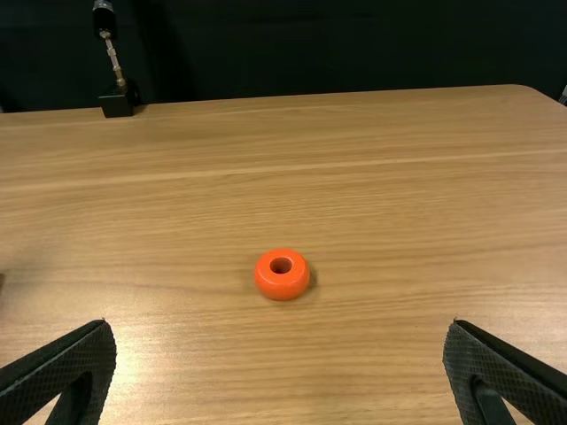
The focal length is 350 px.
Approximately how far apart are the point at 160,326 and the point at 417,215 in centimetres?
25.3

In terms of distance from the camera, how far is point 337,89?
0.703 m

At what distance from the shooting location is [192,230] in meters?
0.334

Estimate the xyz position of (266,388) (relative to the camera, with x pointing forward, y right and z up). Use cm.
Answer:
(21.6, -0.7, -11.0)

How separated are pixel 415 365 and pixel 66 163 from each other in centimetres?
45.9

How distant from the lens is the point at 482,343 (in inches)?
3.02

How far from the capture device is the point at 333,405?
0.679 ft

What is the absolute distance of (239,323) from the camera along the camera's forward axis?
0.253 metres

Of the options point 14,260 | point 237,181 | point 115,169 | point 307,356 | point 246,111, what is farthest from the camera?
point 246,111

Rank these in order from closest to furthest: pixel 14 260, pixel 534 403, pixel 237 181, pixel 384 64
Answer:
pixel 534 403 → pixel 14 260 → pixel 237 181 → pixel 384 64

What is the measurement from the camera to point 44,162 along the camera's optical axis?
0.448 m

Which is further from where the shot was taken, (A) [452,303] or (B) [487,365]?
(A) [452,303]

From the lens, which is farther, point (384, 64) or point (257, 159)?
point (384, 64)

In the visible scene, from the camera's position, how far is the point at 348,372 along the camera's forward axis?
0.728ft

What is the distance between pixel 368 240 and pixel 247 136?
24.6 cm

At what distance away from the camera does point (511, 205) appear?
34.4 centimetres

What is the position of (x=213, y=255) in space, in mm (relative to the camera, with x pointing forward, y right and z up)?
(307, -58, -37)

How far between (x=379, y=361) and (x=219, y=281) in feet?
0.446

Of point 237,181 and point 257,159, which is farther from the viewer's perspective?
point 257,159

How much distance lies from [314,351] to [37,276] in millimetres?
245

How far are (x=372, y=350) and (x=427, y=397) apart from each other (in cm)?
4.1

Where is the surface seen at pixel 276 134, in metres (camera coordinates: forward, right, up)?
(0.484, -0.001, 0.112)

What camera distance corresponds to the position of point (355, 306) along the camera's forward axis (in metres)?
0.260
